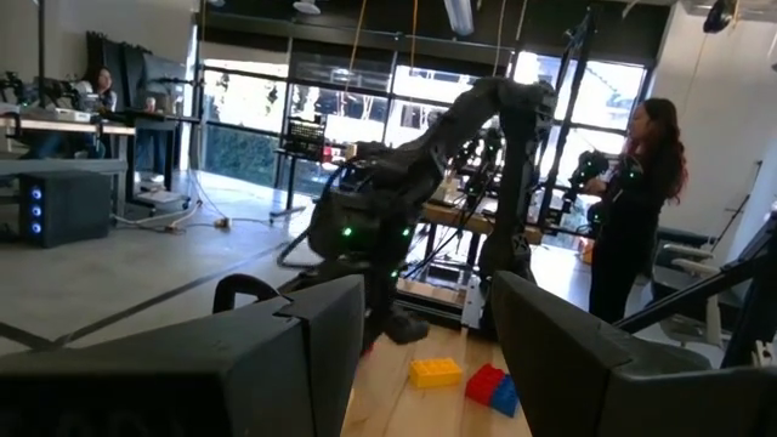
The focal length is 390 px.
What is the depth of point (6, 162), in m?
2.43
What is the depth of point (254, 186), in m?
4.73
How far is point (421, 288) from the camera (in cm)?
82.4
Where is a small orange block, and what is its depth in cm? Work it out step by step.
Location: (432, 372)
Edges: (409, 374), (461, 371)
Apparent size = √((461 − 409)² + (374 − 371)²) = 52 px
True size ≈ 7.0 cm
Depth = focal length × true size ÷ apparent size = 390 × 7.0 ÷ 52 = 52.5 cm
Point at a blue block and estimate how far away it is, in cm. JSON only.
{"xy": [505, 396], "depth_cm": 48.3}
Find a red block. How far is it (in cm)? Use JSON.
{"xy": [483, 381], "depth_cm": 50.6}
